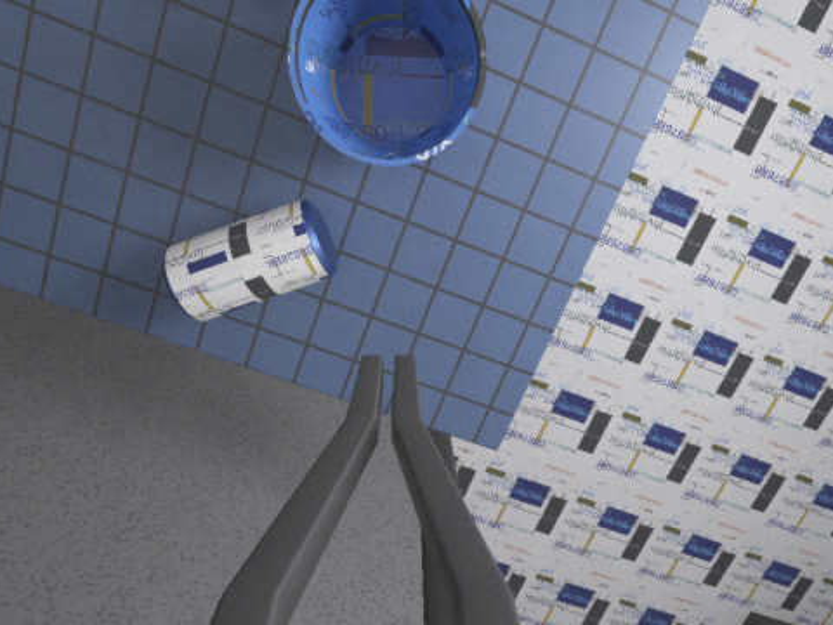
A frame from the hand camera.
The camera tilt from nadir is 16°.
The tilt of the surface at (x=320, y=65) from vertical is 9°.
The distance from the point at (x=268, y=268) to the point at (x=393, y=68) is 18.8 cm.
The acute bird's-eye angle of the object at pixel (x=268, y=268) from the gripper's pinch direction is 20°.
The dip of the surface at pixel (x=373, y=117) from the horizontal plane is 0°.
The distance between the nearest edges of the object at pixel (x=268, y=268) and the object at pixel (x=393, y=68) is 5.8 cm.
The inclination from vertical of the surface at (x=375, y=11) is 10°.
